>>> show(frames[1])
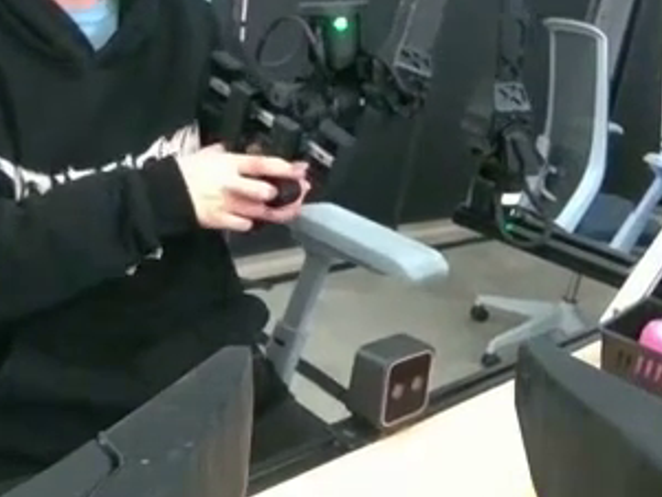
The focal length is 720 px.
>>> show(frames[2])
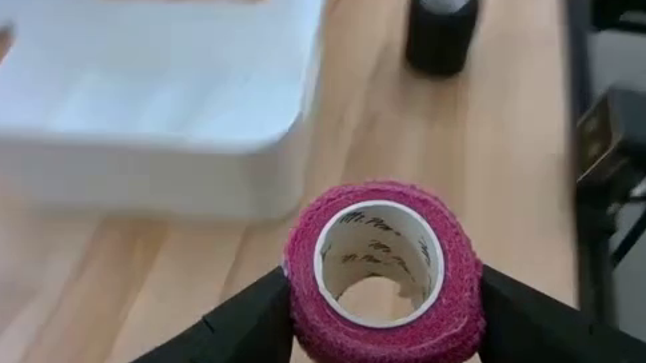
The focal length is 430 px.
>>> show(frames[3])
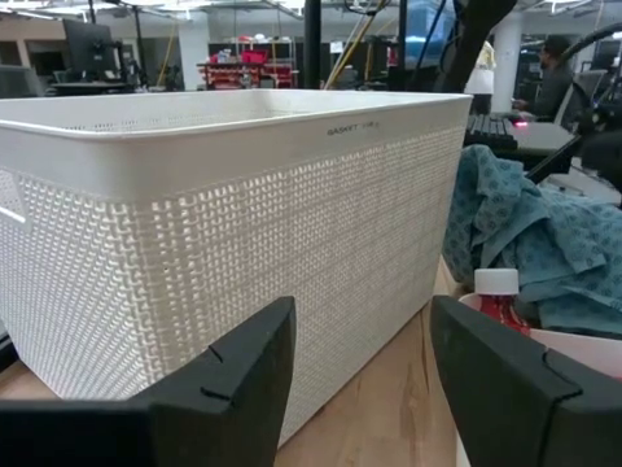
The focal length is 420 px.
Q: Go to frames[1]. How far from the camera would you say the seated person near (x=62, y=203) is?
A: 0.565 metres
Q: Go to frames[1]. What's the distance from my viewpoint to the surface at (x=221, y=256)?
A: 0.707 metres
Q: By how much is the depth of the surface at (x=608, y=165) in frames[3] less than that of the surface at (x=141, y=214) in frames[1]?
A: 0.280 metres
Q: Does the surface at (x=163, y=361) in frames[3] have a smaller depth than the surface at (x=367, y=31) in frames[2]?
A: yes
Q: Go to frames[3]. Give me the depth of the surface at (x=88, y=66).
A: 3.756 metres
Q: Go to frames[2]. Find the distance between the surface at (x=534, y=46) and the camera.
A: 0.331 metres
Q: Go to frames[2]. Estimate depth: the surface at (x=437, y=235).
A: 0.099 metres
